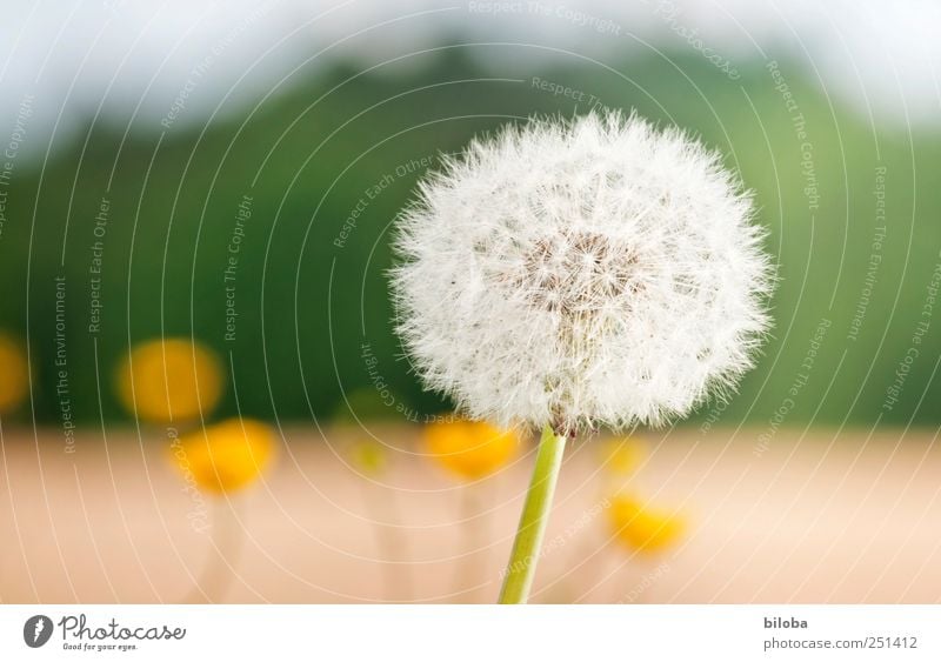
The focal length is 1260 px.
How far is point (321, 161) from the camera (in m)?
0.263
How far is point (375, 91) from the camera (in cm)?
23.8
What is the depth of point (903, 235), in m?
0.249
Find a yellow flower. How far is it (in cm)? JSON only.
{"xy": [169, 380], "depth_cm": 24.4}
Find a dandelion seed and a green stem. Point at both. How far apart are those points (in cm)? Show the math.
Dandelion seed: at (579, 286), depth ~ 16.9 cm
Green stem: at (534, 520), depth ~ 16.9 cm
Gap across the image ~ 3.2 cm
Depth gap = 16.9 - 16.9 = 0.0 cm
Straight-line distance = sqrt(gap across the image**2 + depth gap**2) = sqrt(3.2**2 + 0.0**2) = 3.2 cm
